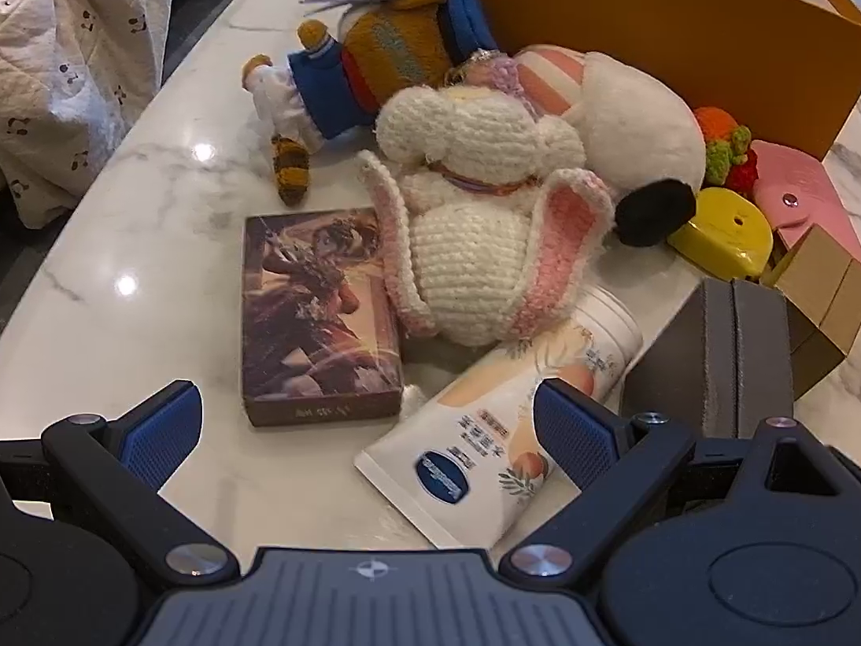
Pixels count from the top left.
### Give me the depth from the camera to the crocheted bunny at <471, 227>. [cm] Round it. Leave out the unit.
21

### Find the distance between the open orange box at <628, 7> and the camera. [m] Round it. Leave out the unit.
0.27

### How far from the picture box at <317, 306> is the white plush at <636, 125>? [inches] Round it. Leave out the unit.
6

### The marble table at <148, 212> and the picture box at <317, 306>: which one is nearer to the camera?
picture box

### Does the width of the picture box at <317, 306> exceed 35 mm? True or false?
True.

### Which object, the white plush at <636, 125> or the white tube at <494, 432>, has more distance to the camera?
white plush

